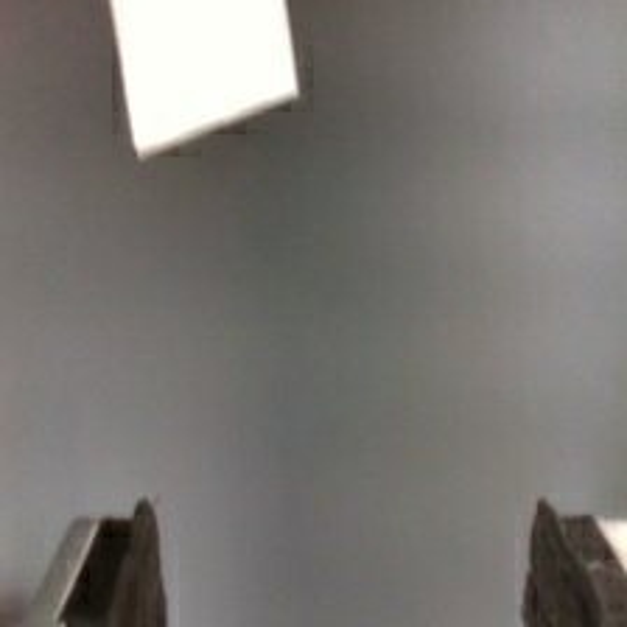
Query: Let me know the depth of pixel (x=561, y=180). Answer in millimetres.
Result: 160 millimetres
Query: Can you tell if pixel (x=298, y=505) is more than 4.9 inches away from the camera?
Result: yes
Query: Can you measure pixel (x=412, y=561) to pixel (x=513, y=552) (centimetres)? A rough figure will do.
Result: 4 centimetres
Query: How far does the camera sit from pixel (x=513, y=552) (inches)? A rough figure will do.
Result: 6 inches
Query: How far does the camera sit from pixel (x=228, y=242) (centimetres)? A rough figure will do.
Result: 16 centimetres
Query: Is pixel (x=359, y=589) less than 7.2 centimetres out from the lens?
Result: no
